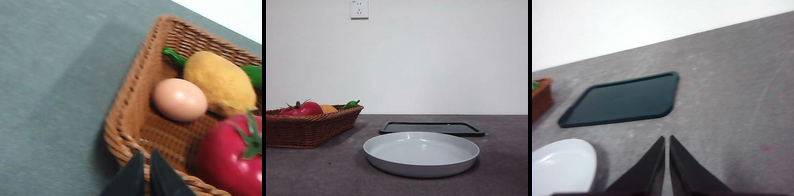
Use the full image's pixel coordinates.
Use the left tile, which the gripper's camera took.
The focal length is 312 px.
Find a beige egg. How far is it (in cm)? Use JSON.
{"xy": [179, 99], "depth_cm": 31.1}
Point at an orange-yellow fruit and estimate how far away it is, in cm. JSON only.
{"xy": [219, 82], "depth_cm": 34.5}
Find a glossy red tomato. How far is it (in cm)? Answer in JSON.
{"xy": [249, 158], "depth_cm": 23.4}
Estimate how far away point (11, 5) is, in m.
0.40
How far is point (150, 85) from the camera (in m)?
0.33
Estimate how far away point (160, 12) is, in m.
0.63
